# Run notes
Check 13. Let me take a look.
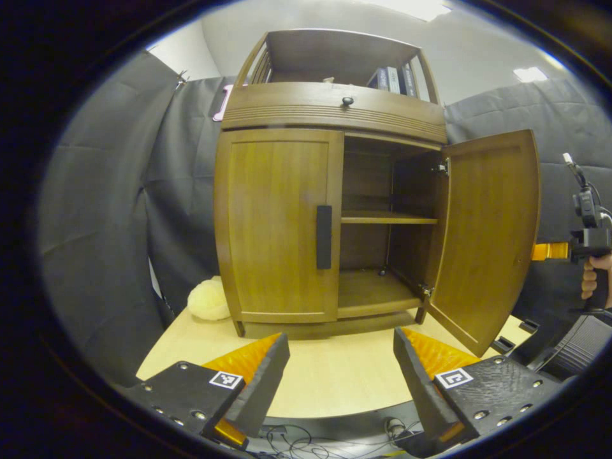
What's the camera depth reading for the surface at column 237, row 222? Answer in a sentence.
The z-distance from the camera to the surface at column 237, row 222 is 0.451 m.
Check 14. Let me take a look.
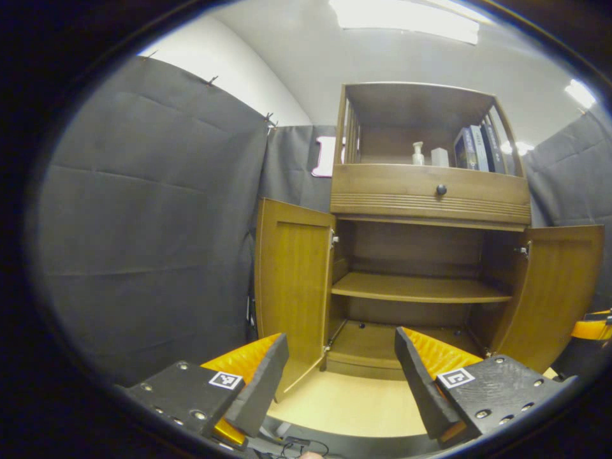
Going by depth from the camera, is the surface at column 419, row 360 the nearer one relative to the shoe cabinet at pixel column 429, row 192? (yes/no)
yes
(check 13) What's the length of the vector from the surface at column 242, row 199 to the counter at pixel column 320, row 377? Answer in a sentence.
Measured in 3D, the distance from the surface at column 242, row 199 to the counter at pixel column 320, row 377 is 0.521 m.
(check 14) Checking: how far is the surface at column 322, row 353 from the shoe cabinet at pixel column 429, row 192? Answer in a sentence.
The distance of the surface at column 322, row 353 from the shoe cabinet at pixel column 429, row 192 is about 0.541 m.
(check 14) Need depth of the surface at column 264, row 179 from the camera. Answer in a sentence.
The depth of the surface at column 264, row 179 is 1.199 m.
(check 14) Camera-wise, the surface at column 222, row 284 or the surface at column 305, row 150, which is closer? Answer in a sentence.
Of the surface at column 222, row 284 and the surface at column 305, row 150, the shallower in depth is the surface at column 222, row 284.
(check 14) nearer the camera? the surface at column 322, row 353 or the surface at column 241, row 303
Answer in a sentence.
Of the surface at column 322, row 353 and the surface at column 241, row 303, nearest the camera position is the surface at column 322, row 353.
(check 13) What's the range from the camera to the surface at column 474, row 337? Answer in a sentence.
The distance from the camera to the surface at column 474, row 337 is 0.293 m.
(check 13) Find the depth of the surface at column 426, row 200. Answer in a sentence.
The surface at column 426, row 200 sits 0.543 m from the camera.
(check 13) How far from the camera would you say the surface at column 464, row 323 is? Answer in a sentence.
Looking through the camera, the surface at column 464, row 323 is about 0.343 m away.
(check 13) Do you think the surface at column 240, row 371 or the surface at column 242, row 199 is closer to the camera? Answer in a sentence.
Weighing the surface at column 240, row 371 against the surface at column 242, row 199 for camera distance, the nearer is the surface at column 240, row 371.
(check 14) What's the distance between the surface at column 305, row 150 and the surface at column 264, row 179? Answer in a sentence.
The estimated distance from the surface at column 264, row 179 to the surface at column 305, row 150 is 0.319 m.
